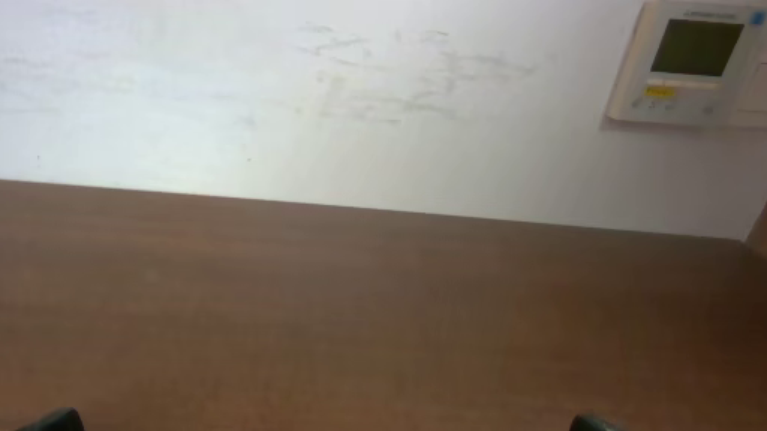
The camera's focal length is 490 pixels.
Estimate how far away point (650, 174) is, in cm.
60.5
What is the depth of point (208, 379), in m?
0.347
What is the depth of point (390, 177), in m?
0.614
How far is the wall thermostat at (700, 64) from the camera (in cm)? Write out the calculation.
Real size ~ 13.9 cm
Opposite edges: (624, 58), (750, 68)
Size in the image = sqrt((750 - 624)**2 + (68 - 58)**2) = 126 px
Depth = focal length * real size / size in the image = 490 * 13.9 / 126 = 54.1 cm
